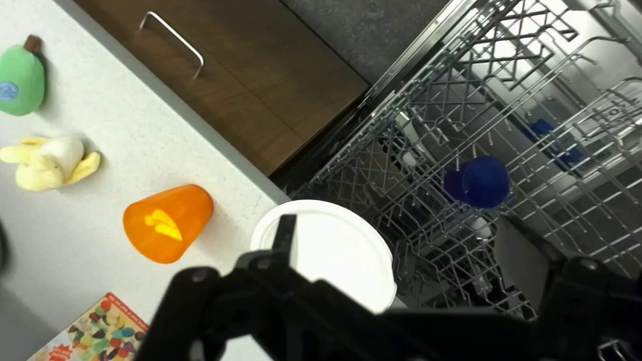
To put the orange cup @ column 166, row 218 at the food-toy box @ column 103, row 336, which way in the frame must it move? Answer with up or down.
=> Down.
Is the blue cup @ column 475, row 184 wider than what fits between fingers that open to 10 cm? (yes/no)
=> No.
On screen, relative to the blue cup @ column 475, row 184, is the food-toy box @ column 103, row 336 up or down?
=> Down.
